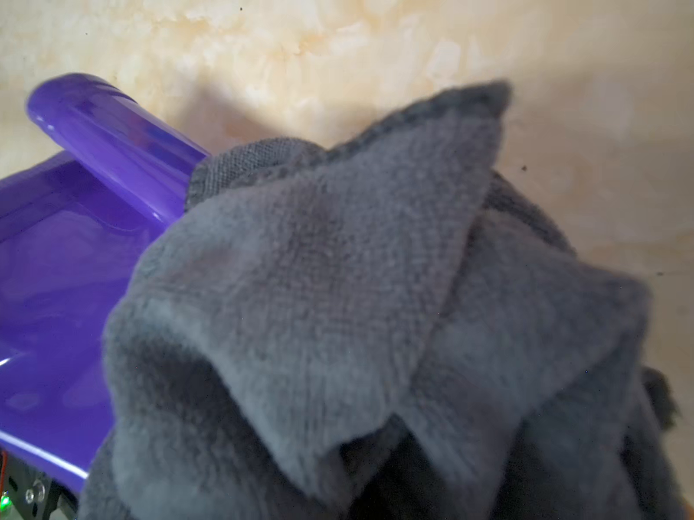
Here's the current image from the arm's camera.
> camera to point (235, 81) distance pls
6.8 inches
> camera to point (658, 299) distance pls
4.6 inches
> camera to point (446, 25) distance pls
5.5 inches
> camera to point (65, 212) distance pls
4.9 inches
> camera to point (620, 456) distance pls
3.0 inches
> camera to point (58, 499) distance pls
8.5 inches
